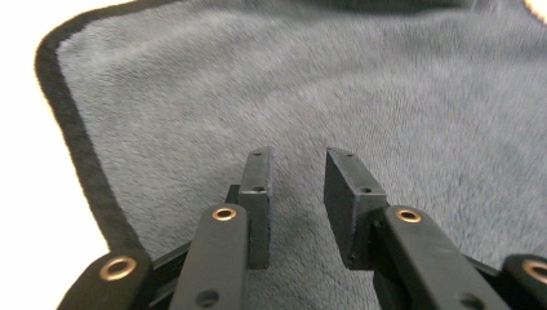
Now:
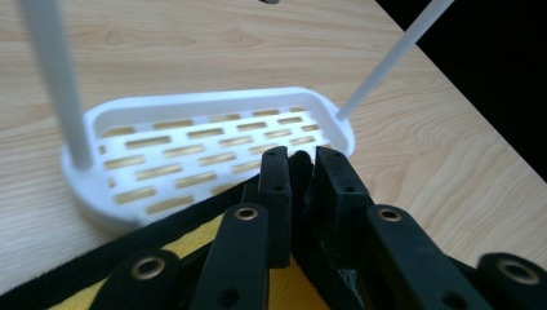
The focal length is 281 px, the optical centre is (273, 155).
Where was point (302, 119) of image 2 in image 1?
out of view
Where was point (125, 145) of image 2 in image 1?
out of view
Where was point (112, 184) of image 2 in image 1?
out of view
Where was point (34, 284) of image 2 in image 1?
on the gripper
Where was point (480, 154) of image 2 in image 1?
out of view
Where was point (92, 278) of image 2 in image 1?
on the gripper
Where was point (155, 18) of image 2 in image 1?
out of view
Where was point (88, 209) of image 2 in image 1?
out of view
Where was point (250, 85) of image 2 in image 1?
out of view
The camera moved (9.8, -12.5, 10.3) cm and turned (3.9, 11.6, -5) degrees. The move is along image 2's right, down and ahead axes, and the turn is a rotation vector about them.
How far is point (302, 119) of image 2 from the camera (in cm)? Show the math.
Same point in image 1: out of view, so can't triangulate
Estimated depth ≈ 20.5 cm
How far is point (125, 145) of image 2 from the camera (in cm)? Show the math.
Same point in image 1: out of view, so can't triangulate
Estimated depth ≈ 13.9 cm
